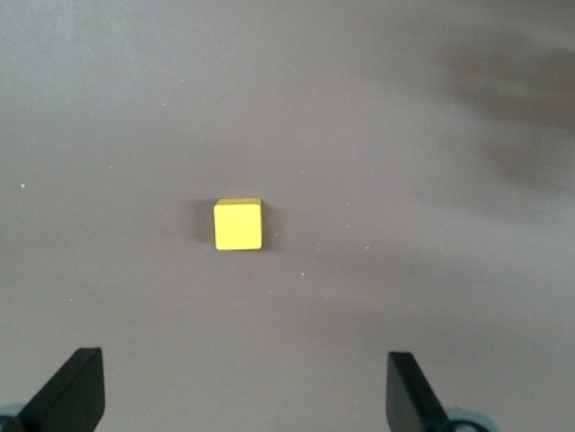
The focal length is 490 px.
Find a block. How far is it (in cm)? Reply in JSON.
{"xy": [238, 216], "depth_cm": 52.2}
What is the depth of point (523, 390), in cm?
61.2
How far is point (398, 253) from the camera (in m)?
0.586
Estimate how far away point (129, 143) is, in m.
0.561
